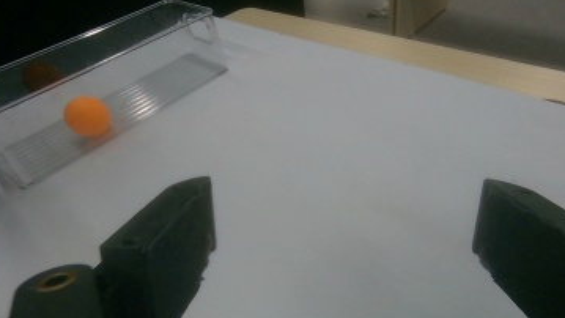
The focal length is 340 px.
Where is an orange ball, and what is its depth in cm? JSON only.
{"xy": [87, 115], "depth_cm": 33.3}
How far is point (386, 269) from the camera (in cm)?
21.5
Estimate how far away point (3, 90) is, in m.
0.348
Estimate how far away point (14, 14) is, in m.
0.820
